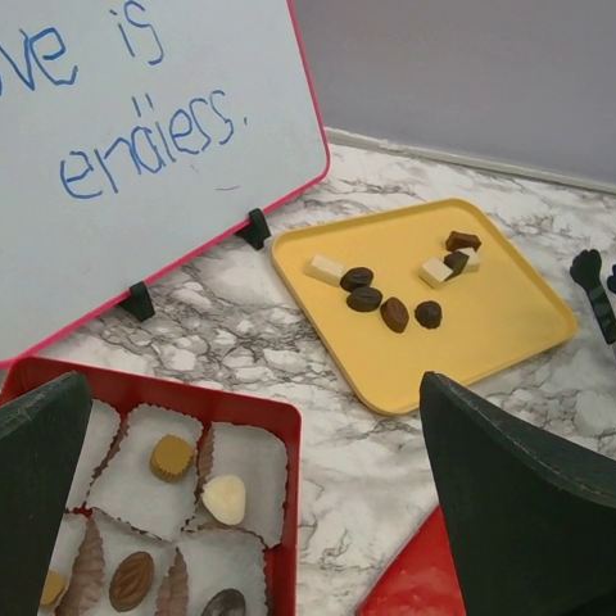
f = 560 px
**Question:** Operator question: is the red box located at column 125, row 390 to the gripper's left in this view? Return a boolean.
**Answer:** true

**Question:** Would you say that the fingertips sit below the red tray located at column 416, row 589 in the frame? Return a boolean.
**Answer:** False.

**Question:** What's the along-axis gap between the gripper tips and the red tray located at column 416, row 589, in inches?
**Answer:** Roughly 0.9 in ahead of the tips.

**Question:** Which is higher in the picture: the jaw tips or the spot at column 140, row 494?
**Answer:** The jaw tips are higher in the picture.

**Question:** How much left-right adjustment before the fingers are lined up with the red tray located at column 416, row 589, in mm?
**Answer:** About 107 mm to the right.

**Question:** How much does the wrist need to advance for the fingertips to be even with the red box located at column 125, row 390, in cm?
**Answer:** 13.2 cm from the fingertips.

